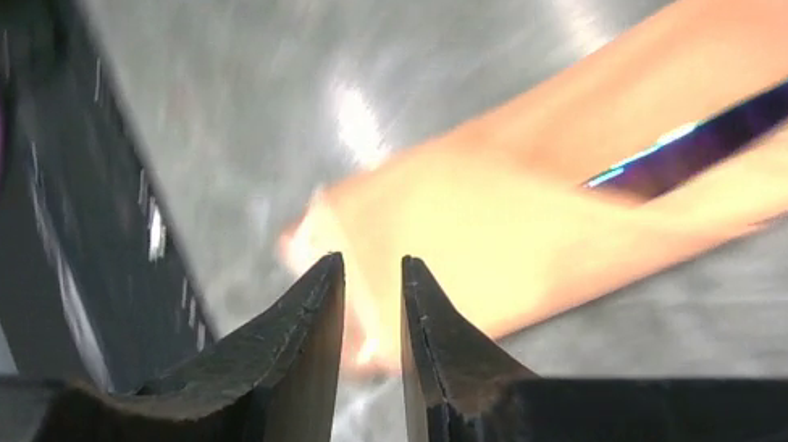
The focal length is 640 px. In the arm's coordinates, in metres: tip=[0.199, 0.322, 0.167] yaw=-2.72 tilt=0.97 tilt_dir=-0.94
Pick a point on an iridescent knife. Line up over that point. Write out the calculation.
Iridescent knife: at (690, 149)
Going straight down, the gripper lands at: (469, 255)
Gap right in the picture: about 0.088 m
Gap up in the picture: about 0.043 m
Picture right, in the arm's axes = (cos(yaw), sin(yaw)) = (cos(-2.72), sin(-2.72)) = (-0.912, -0.409)
Picture up, in the arm's axes = (-sin(yaw), cos(yaw)) = (0.409, -0.912)
Move = gap right * picture right + gap up * picture up = 0.088 * (-0.912, -0.409) + 0.043 * (0.409, -0.912) = (-0.063, -0.075) m
New position = tip + move = (0.199, 0.322) + (-0.063, -0.075) = (0.136, 0.247) m
Distance to move = sqrt((-0.063)^2 + (-0.075)^2) = 0.098 m
Already lined up (within 0.02 m)? 0.098 >= 0.02, so no
